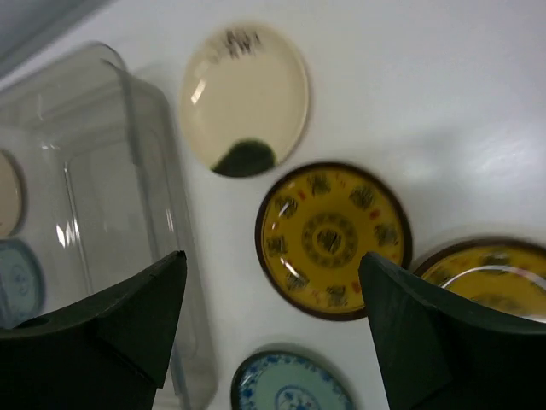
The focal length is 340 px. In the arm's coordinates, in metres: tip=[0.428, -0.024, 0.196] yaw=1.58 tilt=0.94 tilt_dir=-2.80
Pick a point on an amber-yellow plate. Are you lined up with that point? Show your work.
Amber-yellow plate: pixel (328, 213)
Where the gripper would land if lowered vertically: (353, 234)
Gap right in the picture ≈ -0.023 m
Gap up in the picture ≈ 0.019 m
Picture right, in the arm's axes = (cos(yaw), sin(yaw)) = (cos(1.58), sin(1.58)) = (-0.009, 1.000)
Picture up, in the arm's axes = (-sin(yaw), cos(yaw)) = (-1.000, -0.009)
Move = gap right × picture right + gap up × picture up = -0.023 × (-0.009, 1.000) + 0.019 × (-1.000, -0.009) = (-0.019, -0.023) m
Target = tip + move = (0.428, -0.024) + (-0.019, -0.023) = (0.409, -0.047) m
Distance to move = √((-0.019)² + (-0.023)²) = 0.030 m
Lined up (within 0.02 m)? 0.030 ≥ 0.02, so no
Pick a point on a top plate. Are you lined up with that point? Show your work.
Top plate: pixel (245, 89)
Where the gripper would land if lowered vertically: (353, 234)
Gap right in the picture ≈ -0.110 m
Gap up in the picture ≈ 0.149 m
Picture right, in the arm's axes = (cos(yaw), sin(yaw)) = (cos(1.58), sin(1.58)) = (-0.009, 1.000)
Picture up, in the arm's axes = (-sin(yaw), cos(yaw)) = (-1.000, -0.009)
Move = gap right × picture right + gap up × picture up = -0.110 × (-0.009, 1.000) + 0.149 × (-1.000, -0.009) = (-0.148, -0.111) m
Target = tip + move = (0.428, -0.024) + (-0.148, -0.111) = (0.280, -0.135) m
Distance to move = √((-0.148)² + (-0.111)²) = 0.185 m
Lined up (within 0.02 m)? 0.185 ≥ 0.02, so no
